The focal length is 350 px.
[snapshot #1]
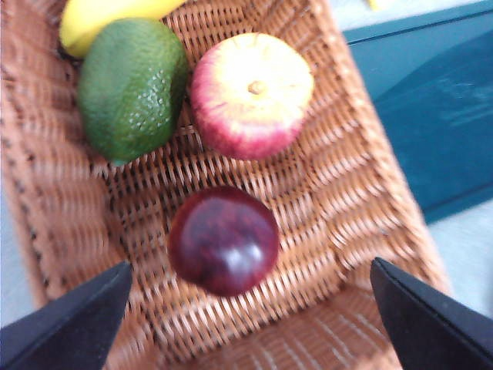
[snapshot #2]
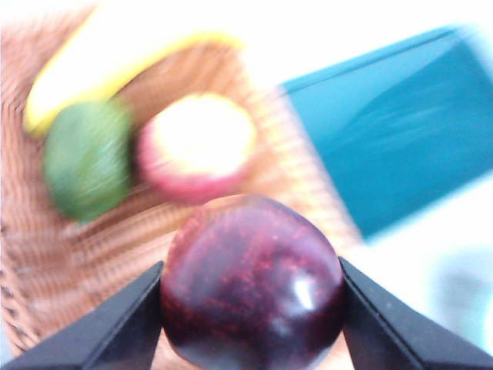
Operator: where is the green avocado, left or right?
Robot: Left.
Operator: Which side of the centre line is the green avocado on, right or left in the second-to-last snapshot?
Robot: Left.
